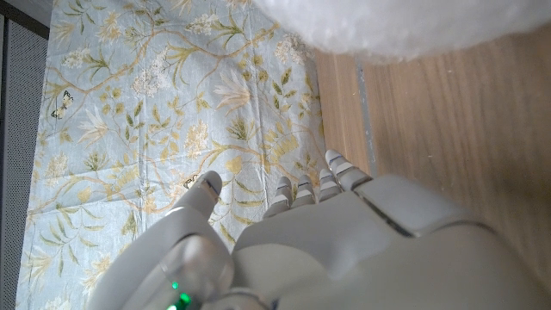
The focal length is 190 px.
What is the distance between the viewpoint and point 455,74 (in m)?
0.113

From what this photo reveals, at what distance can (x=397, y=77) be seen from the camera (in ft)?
0.555

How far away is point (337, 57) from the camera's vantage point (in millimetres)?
334

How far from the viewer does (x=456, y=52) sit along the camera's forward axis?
11.1cm

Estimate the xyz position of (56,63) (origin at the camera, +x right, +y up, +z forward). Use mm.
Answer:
(-695, 287, 620)

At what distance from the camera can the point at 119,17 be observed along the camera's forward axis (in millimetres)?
611

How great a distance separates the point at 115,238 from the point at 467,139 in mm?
666

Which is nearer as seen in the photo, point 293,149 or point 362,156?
point 362,156

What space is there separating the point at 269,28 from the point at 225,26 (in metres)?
0.133

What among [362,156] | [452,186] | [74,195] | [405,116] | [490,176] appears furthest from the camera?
[74,195]

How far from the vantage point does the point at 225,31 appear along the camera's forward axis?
1.834 ft

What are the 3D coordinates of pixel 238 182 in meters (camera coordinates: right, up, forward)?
(-0.076, -0.050, 0.450)

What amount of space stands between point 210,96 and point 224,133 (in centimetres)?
10.6

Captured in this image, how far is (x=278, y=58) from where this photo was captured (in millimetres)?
521

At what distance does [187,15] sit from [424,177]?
712 millimetres

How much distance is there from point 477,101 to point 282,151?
1.235 feet

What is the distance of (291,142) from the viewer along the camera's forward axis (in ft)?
1.554

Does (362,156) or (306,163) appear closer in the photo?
(362,156)

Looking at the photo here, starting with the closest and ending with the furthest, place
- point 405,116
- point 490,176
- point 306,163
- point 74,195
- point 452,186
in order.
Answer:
point 490,176
point 452,186
point 405,116
point 306,163
point 74,195

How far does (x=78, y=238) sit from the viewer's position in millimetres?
503

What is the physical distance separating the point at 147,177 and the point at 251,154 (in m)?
0.289

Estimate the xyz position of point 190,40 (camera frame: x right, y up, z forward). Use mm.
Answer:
(-235, 320, 558)
